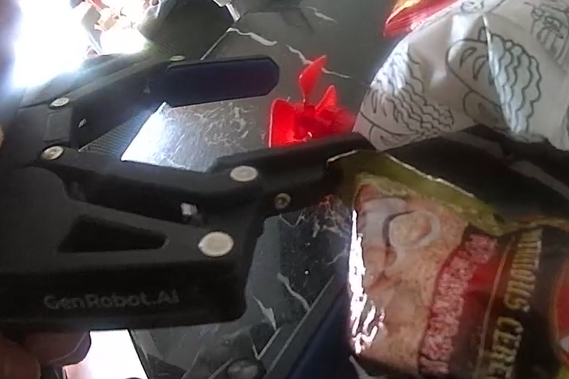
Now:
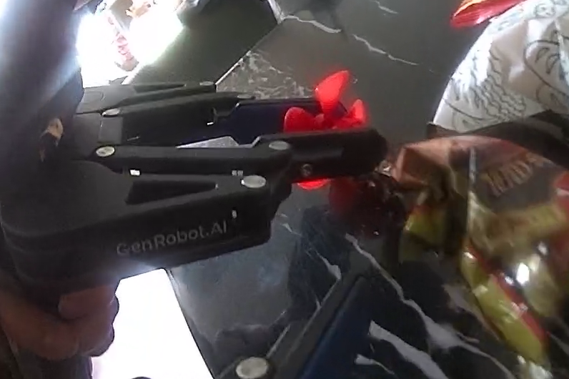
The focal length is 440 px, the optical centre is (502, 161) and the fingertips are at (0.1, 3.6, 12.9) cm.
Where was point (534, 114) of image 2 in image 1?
[464, 128]
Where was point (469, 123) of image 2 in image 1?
[388, 139]
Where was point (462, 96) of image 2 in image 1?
[379, 108]
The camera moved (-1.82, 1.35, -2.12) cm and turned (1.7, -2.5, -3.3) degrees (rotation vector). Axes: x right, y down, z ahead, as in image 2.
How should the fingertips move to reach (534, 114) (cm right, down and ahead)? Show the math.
In image 1: (464, 128)
Lens distortion: small
With the camera's turn undone = (464, 128) rotated by (-1.7, 2.5, 3.3) degrees = (485, 140)
Parallax in x = 485 - 534 = -49 px
Pixels from centre = 485 - 502 = -17 px
Depth = (focal length * move right - pixels from centre * move ahead) / parallax = (440 * (-1.82) - (-17) * (-2.12)) / (-49) = (-800.8 - 36.04) / (-49) = -836.84 / (-49) = 17.1 cm
Right of the camera = (x - centre x) * depth / focal length = (534 - 502) * 17.1 / 440 = 1.2 cm
Down from the camera = (y - centre y) * depth / focal length = (114 - 161) * 17.1 / 440 = -1.8 cm
Offset = (right, down, depth) - fingertips = (1.2, -1.8, 17.1) - (0.1, 3.6, 12.9) = (1.1, -5.4, 4.2) cm
If I closed now, would that point be between the fingertips? no
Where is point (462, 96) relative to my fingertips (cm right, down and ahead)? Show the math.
In image 1: (379, 108)
Lens distortion: small
With the camera's turn undone = (379, 108) rotated by (-1.7, 2.5, 3.3) degrees = (403, 115)
Parallax in x = 403 - 462 = -59 px
Pixels from centre = 403 - 502 = -99 px
Depth = (focal length * move right - pixels from centre * move ahead) / parallax = (440 * (-1.82) - (-99) * (-2.12)) / (-59) = (-800.8 - 209.88) / (-59) = -1010.68 / (-59) = 17.1 cm
Right of the camera = (x - centre x) * depth / focal length = (462 - 502) * 17.1 / 440 = -1.6 cm
Down from the camera = (y - centre y) * depth / focal length = (96 - 161) * 17.1 / 440 = -2.5 cm
Offset = (right, down, depth) - fingertips = (-1.6, -2.5, 17.1) - (0.1, 3.6, 12.9) = (-1.7, -6.1, 4.2) cm
If I closed now, would that point be between the fingertips? no
